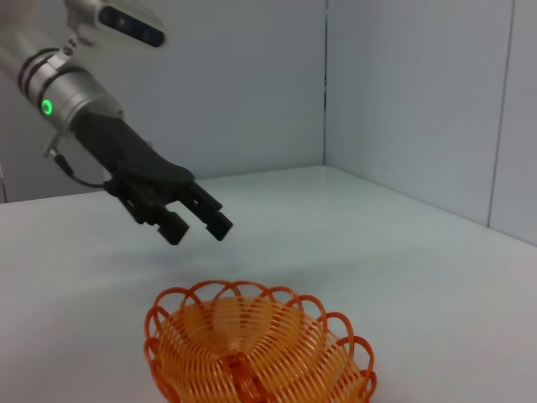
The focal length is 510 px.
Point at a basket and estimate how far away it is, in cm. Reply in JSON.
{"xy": [241, 348], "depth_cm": 35.7}
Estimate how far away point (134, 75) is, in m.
0.80
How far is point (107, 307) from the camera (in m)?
0.44
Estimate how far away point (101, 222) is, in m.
0.66
